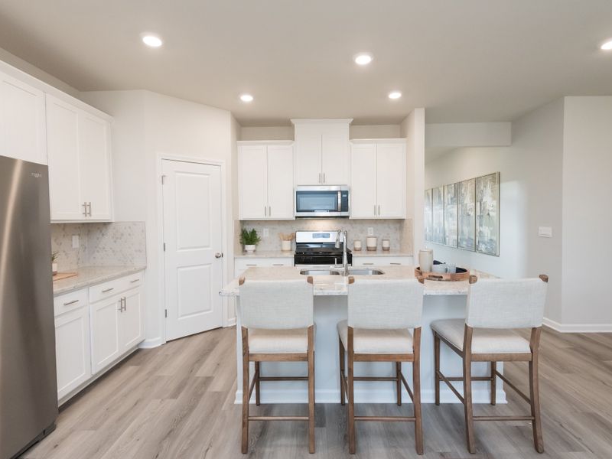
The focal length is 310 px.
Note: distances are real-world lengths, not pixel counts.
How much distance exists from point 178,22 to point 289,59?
0.90 m

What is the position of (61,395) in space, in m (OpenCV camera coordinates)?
(-1.70, 1.15, 2.18)

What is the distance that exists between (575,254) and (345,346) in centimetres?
340

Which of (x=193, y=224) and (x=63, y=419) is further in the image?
(x=193, y=224)

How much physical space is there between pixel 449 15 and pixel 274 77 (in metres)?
1.57

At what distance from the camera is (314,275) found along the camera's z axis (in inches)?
105

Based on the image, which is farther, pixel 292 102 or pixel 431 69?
pixel 292 102

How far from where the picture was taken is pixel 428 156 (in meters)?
6.80

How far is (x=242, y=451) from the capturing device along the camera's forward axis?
5.98 ft

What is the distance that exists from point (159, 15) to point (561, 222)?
4459 millimetres

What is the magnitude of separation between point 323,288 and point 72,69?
9.95ft

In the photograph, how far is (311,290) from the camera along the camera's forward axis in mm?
1751

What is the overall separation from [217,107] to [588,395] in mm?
4484

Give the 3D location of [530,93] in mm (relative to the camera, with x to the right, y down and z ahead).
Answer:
(2512, -1519, 3516)

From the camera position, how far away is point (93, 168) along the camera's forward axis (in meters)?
3.02

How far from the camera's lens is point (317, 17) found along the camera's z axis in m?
2.13

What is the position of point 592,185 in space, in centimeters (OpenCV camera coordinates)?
(329, -51, 361)

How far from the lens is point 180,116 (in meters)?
3.56

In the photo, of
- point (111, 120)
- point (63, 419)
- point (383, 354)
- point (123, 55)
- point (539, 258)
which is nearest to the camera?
point (383, 354)

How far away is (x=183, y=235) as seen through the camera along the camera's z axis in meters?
3.58

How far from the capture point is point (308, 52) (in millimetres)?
2572

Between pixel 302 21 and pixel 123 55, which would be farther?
pixel 123 55

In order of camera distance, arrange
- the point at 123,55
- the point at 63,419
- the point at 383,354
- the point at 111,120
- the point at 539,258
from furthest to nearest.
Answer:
the point at 539,258
the point at 111,120
the point at 123,55
the point at 63,419
the point at 383,354
